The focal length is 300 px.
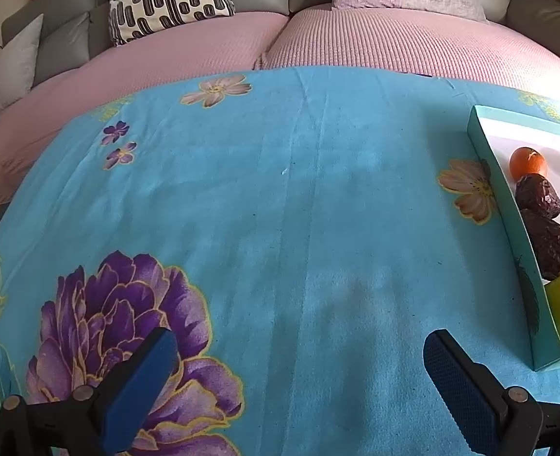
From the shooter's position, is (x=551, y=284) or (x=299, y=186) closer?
(x=551, y=284)

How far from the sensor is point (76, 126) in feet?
1.192

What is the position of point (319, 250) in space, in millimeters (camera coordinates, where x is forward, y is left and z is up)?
(185, -25, -14)

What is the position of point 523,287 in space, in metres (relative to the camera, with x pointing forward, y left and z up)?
(0.138, -0.152, -0.036)

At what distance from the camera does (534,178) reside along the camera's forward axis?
0.515 feet

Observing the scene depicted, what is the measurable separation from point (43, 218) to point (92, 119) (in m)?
0.187

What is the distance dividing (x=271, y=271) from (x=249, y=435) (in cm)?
9.6

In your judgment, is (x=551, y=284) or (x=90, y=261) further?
(x=90, y=261)

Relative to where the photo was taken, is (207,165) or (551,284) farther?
(207,165)

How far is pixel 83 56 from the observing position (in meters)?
0.853

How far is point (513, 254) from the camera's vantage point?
0.158m

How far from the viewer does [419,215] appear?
0.191m

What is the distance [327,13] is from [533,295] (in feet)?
2.315

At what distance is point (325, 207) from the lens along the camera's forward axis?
20.6 centimetres

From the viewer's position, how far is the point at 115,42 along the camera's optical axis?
0.668 meters

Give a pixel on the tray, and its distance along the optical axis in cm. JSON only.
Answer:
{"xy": [516, 240], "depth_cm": 15.2}

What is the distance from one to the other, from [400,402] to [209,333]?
11.0cm

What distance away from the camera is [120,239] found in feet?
0.698
